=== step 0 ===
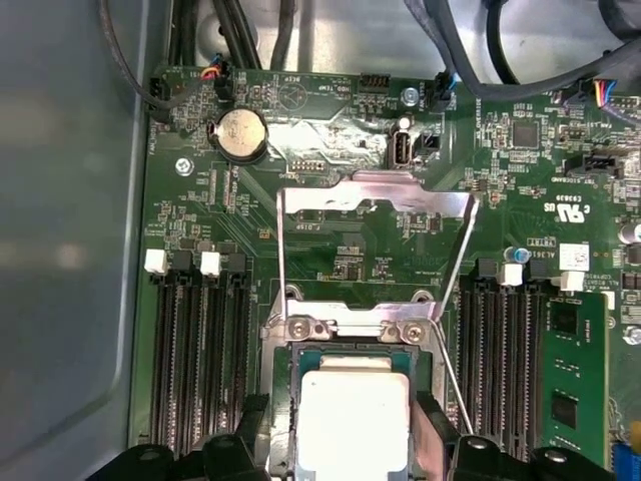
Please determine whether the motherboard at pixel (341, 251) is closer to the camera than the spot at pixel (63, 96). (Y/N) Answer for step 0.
N
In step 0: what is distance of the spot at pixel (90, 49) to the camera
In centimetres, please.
The distance between the lens and the spot at pixel (90, 49) is 12.6 cm.
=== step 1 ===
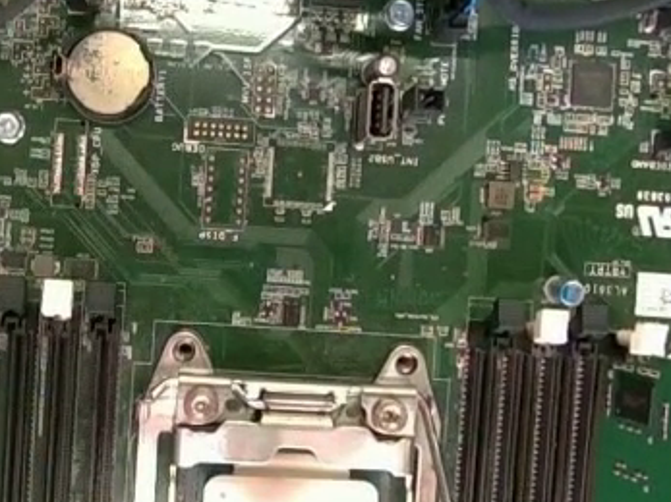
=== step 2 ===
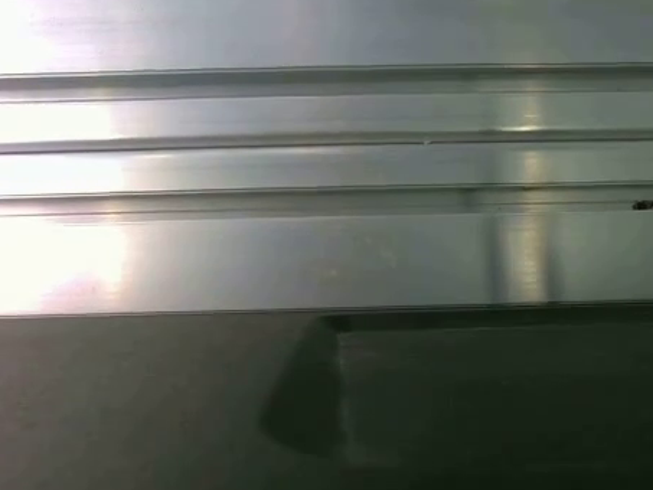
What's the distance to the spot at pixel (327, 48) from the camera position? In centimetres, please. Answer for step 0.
The estimated depth of the spot at pixel (327, 48) from the camera is 18.7 cm.
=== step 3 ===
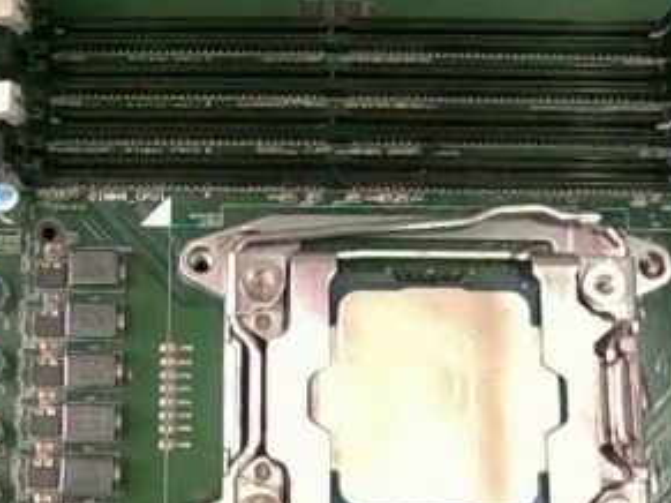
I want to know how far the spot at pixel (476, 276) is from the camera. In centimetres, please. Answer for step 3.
Relative to the camera, the spot at pixel (476, 276) sits at a depth of 19.3 cm.
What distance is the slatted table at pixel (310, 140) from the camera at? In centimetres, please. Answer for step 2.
The depth at the slatted table at pixel (310, 140) is 20.5 cm.
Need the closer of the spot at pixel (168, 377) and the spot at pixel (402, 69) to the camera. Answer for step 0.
Between the spot at pixel (168, 377) and the spot at pixel (402, 69), the lens is nearest to the spot at pixel (168, 377).
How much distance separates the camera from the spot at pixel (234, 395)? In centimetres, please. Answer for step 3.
Measured from the camera, the spot at pixel (234, 395) is 18.1 cm away.
